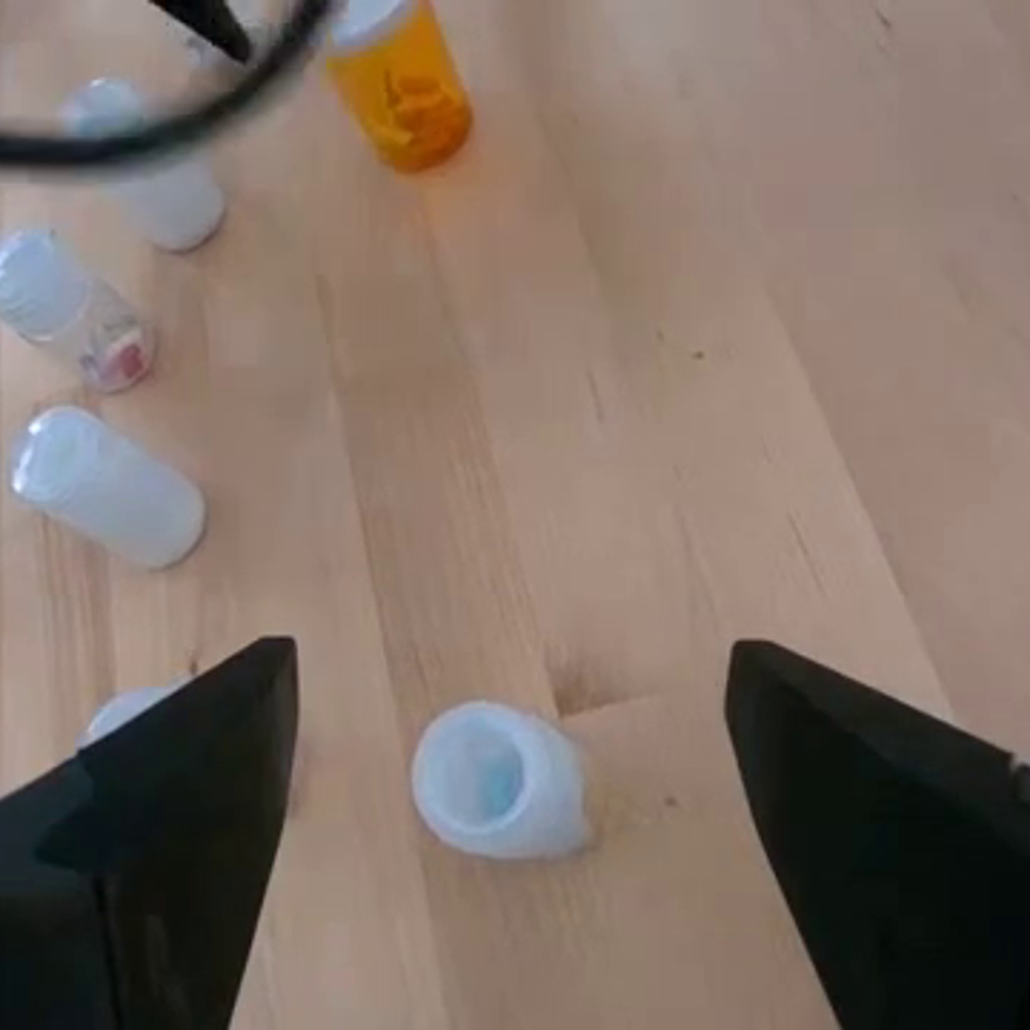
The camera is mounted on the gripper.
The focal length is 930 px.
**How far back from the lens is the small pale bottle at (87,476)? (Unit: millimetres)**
Estimated at 271 millimetres.

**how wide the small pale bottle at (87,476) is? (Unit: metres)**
Something like 0.031 metres.

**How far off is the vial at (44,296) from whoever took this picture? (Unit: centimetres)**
About 30.8 centimetres.

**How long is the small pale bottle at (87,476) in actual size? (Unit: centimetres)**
Maybe 6.4 centimetres.

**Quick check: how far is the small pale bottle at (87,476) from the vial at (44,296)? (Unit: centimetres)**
I'd say 7.7 centimetres.

